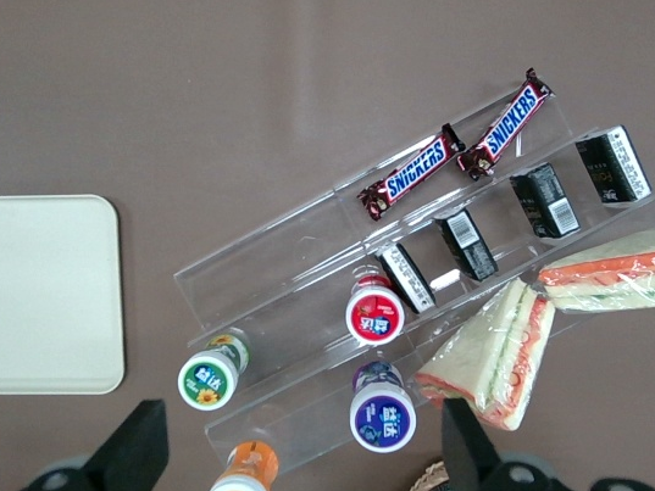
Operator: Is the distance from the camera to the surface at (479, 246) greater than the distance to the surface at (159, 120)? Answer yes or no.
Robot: No.
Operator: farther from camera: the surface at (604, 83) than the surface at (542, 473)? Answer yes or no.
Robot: Yes.
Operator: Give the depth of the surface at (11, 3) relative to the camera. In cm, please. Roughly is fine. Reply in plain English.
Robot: About 60 centimetres from the camera.
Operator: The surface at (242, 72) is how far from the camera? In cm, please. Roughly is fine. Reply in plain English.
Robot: Looks like 59 centimetres.
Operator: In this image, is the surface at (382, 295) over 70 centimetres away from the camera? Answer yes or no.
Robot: No.
